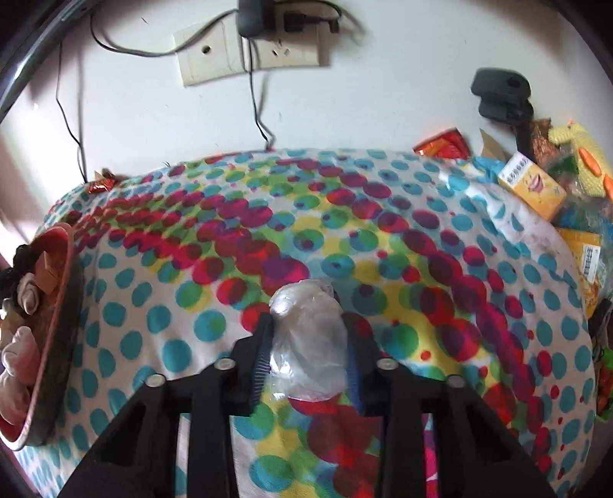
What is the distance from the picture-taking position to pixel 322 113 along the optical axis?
0.836 feet

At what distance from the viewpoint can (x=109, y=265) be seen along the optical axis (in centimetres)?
17.6

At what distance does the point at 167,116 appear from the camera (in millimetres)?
241

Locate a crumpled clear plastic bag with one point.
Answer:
(307, 341)

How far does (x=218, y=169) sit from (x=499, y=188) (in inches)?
13.31

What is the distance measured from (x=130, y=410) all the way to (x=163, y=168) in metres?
0.353

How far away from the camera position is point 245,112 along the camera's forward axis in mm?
252

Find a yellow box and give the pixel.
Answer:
(531,187)

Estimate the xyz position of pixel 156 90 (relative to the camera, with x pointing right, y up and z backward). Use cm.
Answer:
(-19.9, 22.6, -20.6)

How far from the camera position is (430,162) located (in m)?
0.265

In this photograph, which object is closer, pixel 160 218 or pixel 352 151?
pixel 160 218

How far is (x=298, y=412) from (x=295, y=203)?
0.575ft

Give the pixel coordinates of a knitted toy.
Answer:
[585,153]

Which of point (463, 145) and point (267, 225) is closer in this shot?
point (267, 225)

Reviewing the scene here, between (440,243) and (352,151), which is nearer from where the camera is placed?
(440,243)

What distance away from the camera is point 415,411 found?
2.06 inches

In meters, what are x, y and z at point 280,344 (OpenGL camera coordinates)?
(-0.013, -0.042, -0.112)

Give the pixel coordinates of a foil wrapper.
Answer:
(102,185)

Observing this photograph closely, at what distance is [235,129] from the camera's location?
270 millimetres

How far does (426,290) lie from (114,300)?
0.254m

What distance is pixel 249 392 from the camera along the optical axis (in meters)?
0.067
